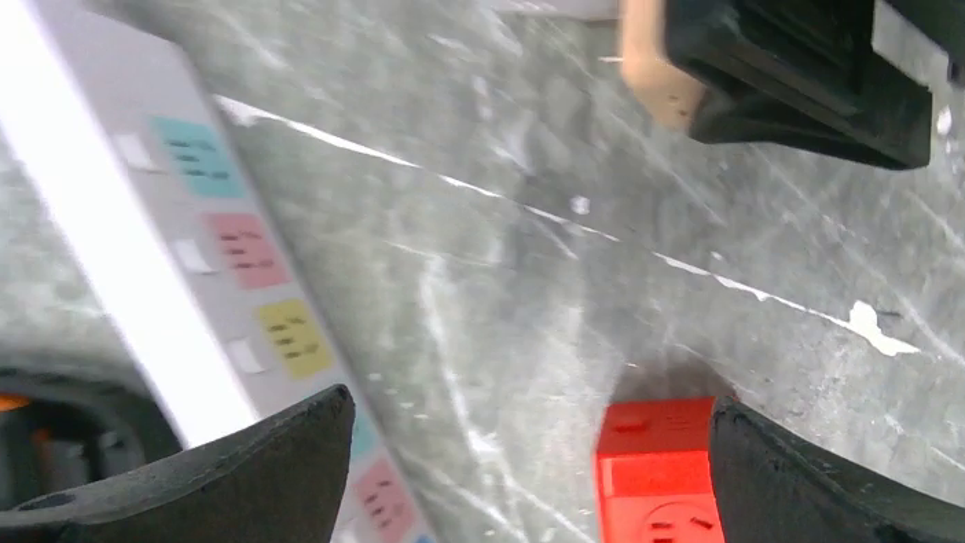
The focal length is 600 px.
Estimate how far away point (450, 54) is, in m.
0.250
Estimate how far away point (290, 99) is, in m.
0.266
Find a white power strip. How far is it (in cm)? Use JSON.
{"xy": [117, 138], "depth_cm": 20.8}
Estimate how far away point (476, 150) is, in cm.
25.7
